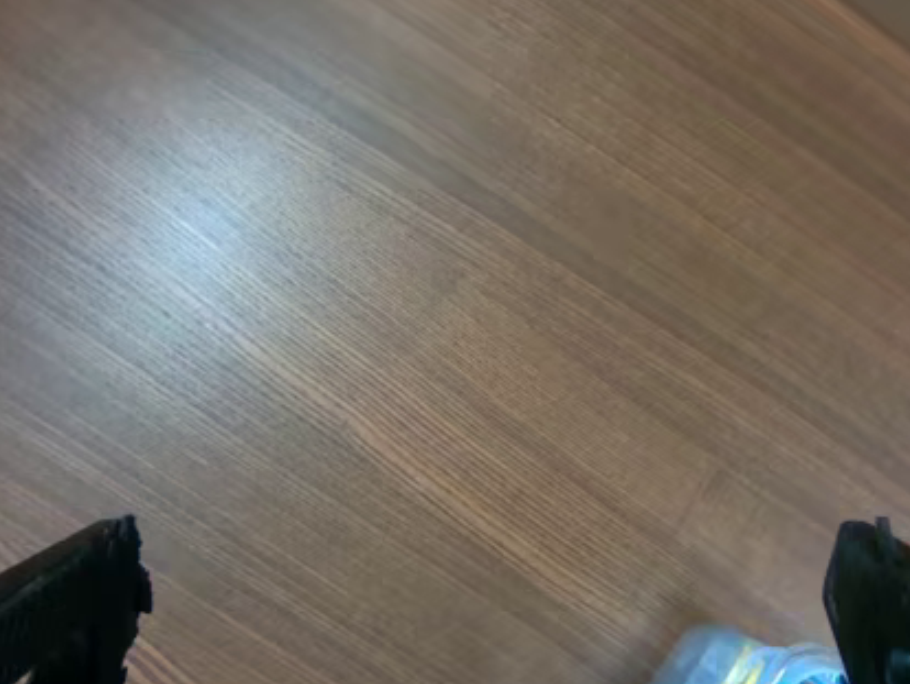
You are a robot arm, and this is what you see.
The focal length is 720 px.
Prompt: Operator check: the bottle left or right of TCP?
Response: Right

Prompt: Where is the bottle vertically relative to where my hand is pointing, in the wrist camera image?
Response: Down 0.237 meters

